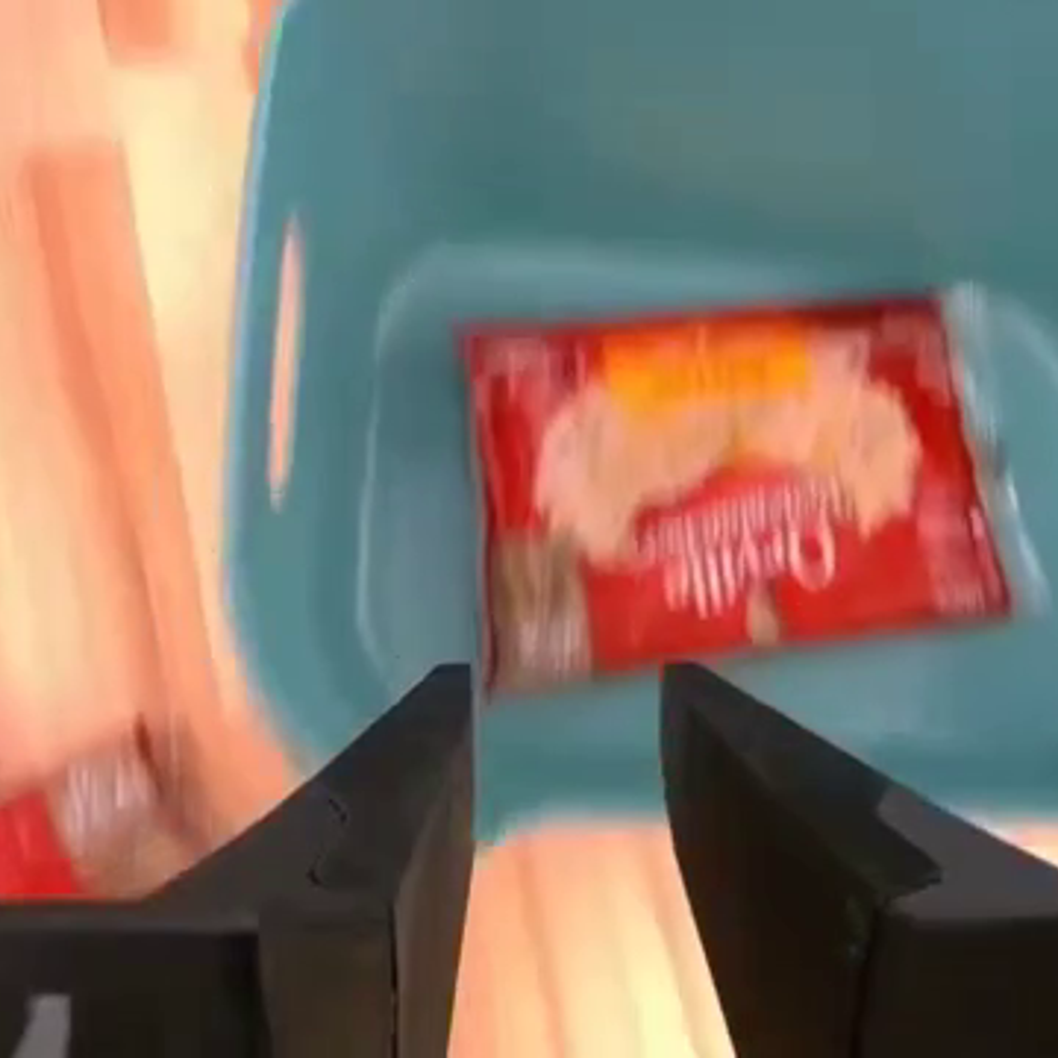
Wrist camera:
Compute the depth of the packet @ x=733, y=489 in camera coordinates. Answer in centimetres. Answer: The packet @ x=733, y=489 has a depth from the camera of 27.6 centimetres.
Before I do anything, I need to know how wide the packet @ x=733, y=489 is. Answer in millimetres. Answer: Side to side, the width of the packet @ x=733, y=489 is about 101 millimetres.
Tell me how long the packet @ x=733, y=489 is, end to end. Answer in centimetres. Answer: At its longest, the packet @ x=733, y=489 measures roughly 14.9 centimetres.
